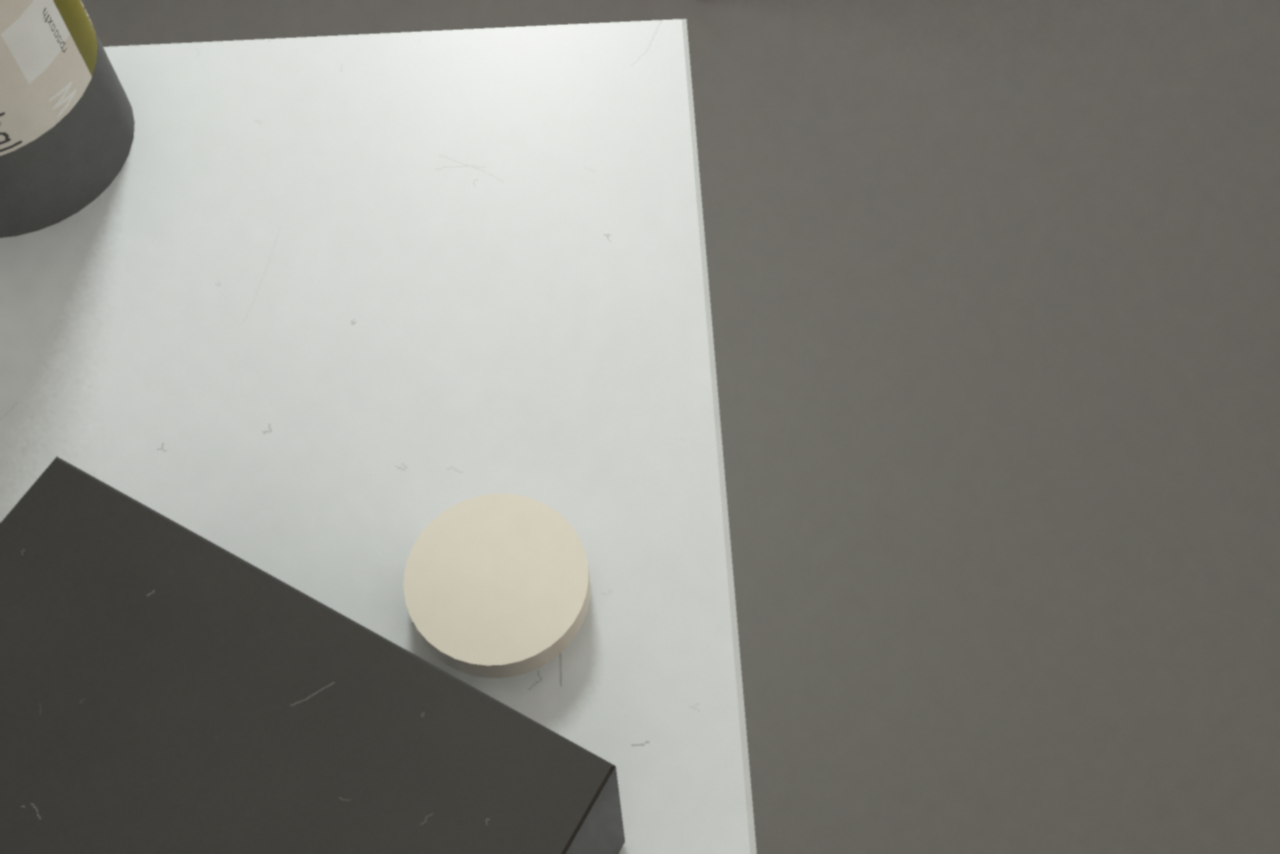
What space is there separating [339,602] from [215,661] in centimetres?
9.4

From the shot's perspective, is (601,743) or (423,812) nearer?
(423,812)

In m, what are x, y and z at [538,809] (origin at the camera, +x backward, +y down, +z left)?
(-0.328, 0.088, 0.023)

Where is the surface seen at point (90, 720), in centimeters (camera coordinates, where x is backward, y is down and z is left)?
(-34.0, 7.0, 13.1)

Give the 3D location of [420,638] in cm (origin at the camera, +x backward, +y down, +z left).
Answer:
(-43.3, 6.5, 6.7)

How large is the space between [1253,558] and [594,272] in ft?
3.41

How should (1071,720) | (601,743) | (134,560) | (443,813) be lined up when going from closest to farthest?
(443,813) < (134,560) < (601,743) < (1071,720)

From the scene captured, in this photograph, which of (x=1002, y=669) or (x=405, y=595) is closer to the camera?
(x=405, y=595)

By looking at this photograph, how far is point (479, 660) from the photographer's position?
0.42 m

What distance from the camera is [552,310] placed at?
1.608 feet

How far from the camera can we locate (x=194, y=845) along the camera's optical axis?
0.33 metres

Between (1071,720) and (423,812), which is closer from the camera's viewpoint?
(423,812)

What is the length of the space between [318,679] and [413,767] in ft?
0.11

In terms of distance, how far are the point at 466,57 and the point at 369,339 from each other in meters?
0.13

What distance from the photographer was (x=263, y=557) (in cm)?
44.7

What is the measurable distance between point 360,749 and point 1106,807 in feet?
3.40

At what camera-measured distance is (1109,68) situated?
1628 millimetres

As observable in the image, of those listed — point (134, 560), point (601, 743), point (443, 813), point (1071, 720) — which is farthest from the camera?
point (1071, 720)

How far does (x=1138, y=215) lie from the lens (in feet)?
5.01

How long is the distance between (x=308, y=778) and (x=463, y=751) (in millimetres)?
36

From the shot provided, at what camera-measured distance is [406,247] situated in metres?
0.50

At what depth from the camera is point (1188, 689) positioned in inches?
50.16

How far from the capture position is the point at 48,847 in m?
0.33
